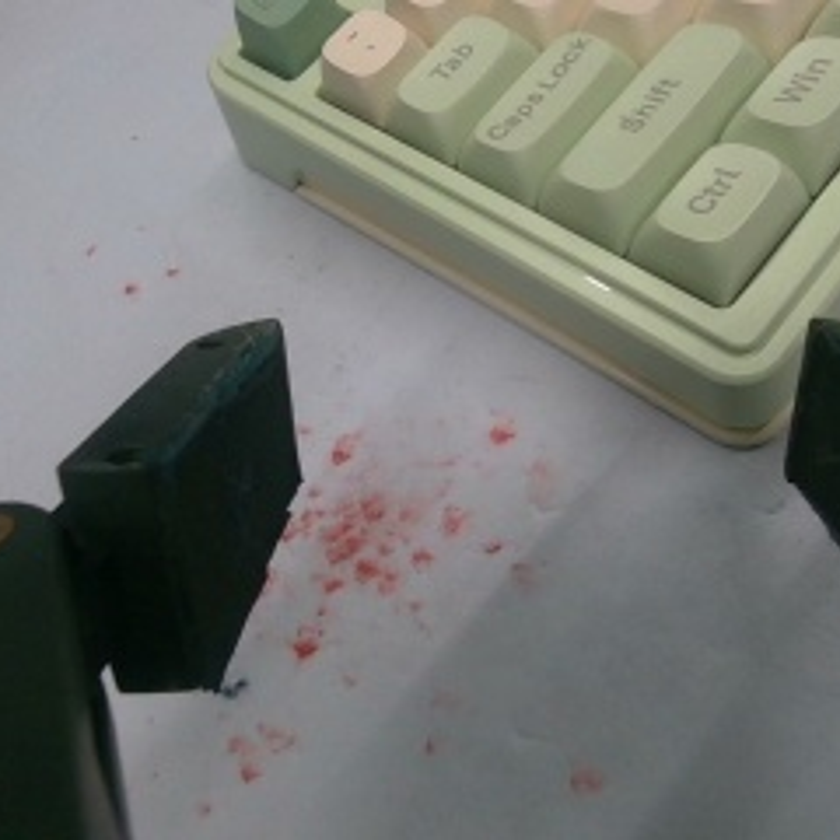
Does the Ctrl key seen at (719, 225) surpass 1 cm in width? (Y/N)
Y
